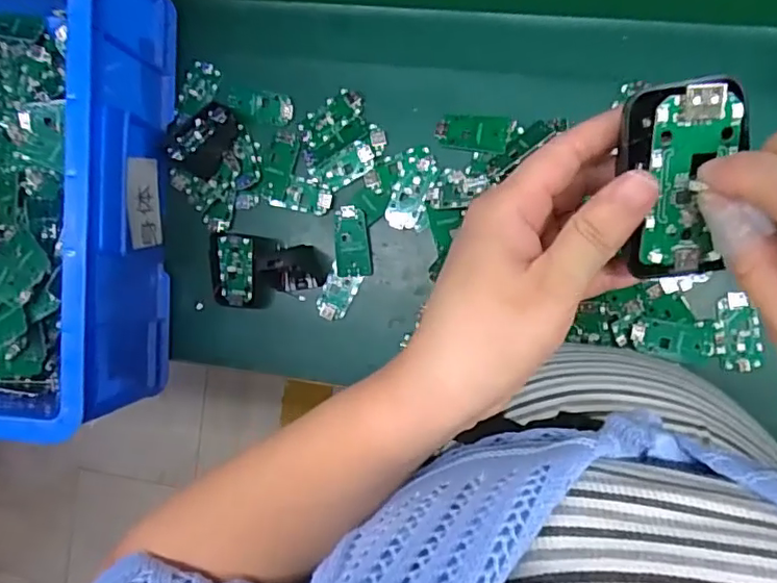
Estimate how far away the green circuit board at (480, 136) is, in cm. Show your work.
Opposite edges: (434, 132), (511, 136)
True span ~ 6.7 cm
Span in pixels = sqrt((511 - 434)**2 + (136 - 132)**2) = 77 px
Focal length ~ 590 px
Depth = focal length * true span / span in pixels = 590 * 6.7 / 77 = 51.3 cm
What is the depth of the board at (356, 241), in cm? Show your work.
Opposite edges: (350, 205), (355, 277)
True span ~ 6.5 cm
Span in pixels = sqrt((355 - 350)**2 + (277 - 205)**2) = 72 px
Depth = focal length * true span / span in pixels = 590 * 6.5 / 72 = 53.3 cm
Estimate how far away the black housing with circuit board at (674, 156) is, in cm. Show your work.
Opposite edges: (682, 81), (682, 276)
True span ~ 7.1 cm
Span in pixels = 276 - 81 = 195 px
Depth = focal length * true span / span in pixels = 590 * 7.1 / 195 = 21.5 cm
